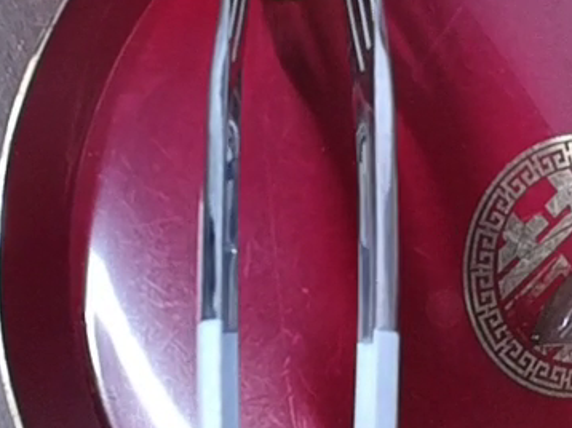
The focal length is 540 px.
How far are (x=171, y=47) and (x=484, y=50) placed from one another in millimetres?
85

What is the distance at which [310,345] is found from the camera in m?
0.135

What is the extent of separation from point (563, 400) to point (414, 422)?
0.041 meters

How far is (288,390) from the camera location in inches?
5.32

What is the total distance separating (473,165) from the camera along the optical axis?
13.2cm

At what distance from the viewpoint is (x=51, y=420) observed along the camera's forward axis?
0.125 m

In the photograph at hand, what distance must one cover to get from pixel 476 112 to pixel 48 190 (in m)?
0.113

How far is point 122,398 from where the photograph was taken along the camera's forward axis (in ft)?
0.458

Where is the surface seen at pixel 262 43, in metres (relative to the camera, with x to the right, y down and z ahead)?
(-0.006, -0.045, 0.140)

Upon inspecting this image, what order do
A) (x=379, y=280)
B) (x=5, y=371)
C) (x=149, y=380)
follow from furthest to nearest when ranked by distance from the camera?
(x=149, y=380) → (x=5, y=371) → (x=379, y=280)

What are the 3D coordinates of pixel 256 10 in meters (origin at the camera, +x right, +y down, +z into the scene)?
(-0.008, -0.055, 0.140)

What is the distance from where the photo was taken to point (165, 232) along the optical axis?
0.141 m

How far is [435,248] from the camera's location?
0.132 metres

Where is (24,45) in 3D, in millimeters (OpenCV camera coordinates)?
(-82, -53, 151)

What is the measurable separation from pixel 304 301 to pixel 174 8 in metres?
0.087

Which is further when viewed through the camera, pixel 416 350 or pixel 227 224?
pixel 416 350

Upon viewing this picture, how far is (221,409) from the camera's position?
0.078 m

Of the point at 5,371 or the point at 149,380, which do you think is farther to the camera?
the point at 149,380

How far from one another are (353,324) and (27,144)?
0.307 ft

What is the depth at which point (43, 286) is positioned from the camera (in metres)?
0.132

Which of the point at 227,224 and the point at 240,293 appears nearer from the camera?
the point at 227,224

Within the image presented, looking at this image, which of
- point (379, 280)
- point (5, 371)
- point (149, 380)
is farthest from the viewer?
point (149, 380)

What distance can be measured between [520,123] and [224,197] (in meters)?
0.085
